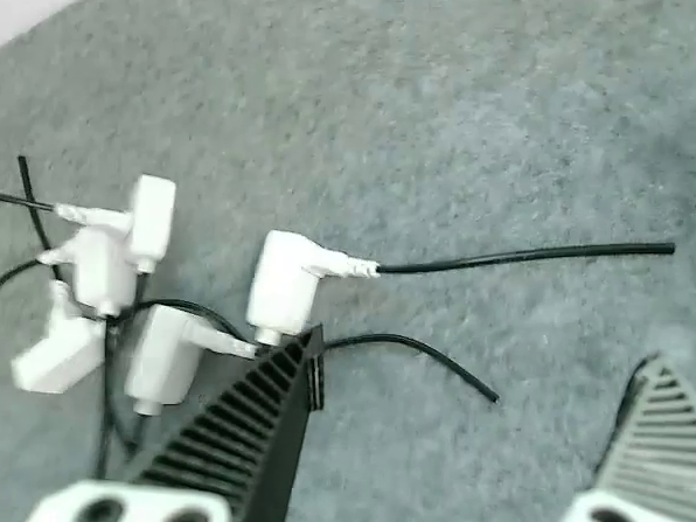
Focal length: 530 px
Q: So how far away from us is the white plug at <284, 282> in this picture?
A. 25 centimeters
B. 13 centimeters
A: A
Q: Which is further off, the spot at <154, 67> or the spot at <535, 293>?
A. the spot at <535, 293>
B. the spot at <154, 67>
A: B
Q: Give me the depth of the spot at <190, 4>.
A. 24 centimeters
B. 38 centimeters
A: B
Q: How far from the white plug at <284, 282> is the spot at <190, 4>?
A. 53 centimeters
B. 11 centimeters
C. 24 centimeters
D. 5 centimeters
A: C
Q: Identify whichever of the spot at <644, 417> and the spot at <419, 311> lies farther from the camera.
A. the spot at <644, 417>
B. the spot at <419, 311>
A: B
